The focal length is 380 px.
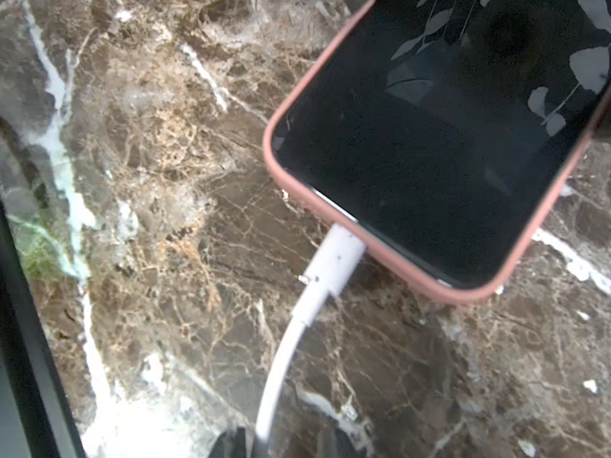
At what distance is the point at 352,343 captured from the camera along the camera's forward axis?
15.1 centimetres

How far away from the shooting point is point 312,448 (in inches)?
5.41

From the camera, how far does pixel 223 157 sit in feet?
0.574

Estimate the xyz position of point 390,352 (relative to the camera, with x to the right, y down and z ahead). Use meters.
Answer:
(0.032, 0.044, 0.150)

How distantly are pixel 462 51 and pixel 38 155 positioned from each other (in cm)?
18.0

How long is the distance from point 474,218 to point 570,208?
0.108 meters

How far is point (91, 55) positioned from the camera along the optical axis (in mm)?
191

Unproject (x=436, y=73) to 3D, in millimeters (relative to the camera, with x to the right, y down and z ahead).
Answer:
(36, -40, 109)

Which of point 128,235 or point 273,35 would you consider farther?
point 273,35

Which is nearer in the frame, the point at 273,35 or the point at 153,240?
the point at 153,240

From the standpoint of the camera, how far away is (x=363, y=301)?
15.6 centimetres

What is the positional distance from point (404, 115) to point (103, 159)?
0.451ft

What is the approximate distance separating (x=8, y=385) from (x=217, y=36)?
0.568 feet

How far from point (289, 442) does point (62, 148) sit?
0.511 ft

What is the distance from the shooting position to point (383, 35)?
0.371 feet

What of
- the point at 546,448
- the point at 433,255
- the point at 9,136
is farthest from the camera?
the point at 9,136

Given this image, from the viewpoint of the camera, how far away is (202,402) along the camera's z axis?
14.0 cm

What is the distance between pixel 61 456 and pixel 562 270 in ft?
0.667

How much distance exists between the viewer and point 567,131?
10.4cm

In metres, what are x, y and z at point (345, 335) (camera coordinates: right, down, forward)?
(0.015, 0.038, 0.151)

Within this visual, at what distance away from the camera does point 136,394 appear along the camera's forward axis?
14.0cm

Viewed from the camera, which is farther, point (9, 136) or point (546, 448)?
point (9, 136)

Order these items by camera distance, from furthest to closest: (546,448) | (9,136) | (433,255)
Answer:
(9,136) → (546,448) → (433,255)
